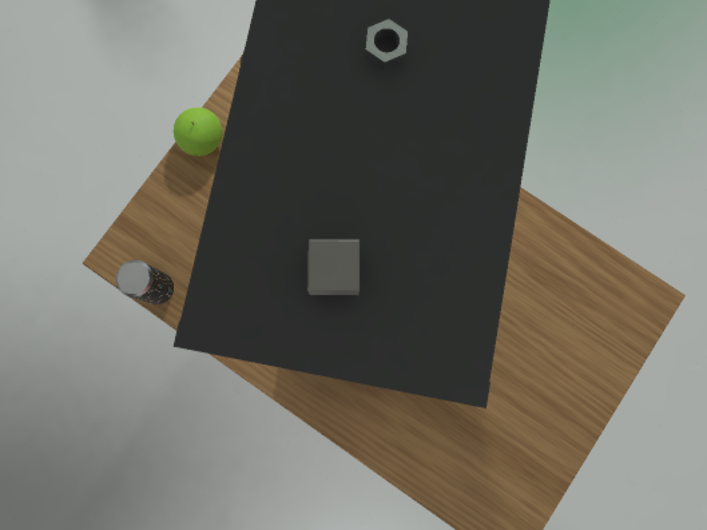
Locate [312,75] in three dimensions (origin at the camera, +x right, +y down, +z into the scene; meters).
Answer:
(-0.027, -0.123, 0.459)

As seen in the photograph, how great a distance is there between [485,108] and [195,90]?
5.089 feet

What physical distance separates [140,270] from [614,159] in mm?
1337

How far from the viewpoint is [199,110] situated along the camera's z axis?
1.120 meters

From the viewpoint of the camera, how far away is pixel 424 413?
111.8 cm

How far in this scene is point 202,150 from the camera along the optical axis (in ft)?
3.687

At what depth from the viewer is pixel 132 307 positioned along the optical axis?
1.794 metres

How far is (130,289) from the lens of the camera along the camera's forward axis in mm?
1006

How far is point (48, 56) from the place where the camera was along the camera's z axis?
1886mm

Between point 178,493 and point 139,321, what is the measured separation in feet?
1.410

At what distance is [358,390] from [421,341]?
70.4cm

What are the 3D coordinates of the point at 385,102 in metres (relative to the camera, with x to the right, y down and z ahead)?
(0.021, -0.105, 0.457)

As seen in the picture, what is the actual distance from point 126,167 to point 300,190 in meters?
1.519

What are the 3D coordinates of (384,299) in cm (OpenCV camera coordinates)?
(1.9, 2.1, 43.9)

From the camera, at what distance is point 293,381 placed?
3.684ft

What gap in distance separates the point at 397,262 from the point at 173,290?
0.760 m

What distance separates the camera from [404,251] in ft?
1.454

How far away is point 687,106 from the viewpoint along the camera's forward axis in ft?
6.193
